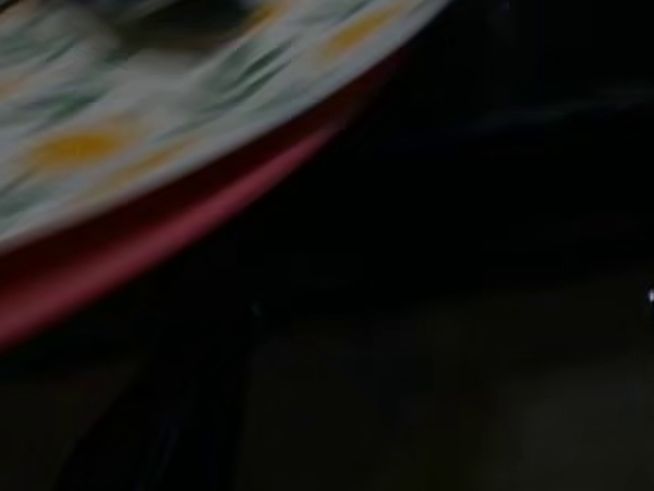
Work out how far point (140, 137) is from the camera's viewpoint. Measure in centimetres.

11.2 cm

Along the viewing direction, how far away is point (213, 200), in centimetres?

9.5 cm

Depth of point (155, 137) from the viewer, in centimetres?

11.0 cm

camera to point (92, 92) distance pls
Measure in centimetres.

13.6 cm

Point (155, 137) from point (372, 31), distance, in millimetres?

41 mm

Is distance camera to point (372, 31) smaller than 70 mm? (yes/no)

no

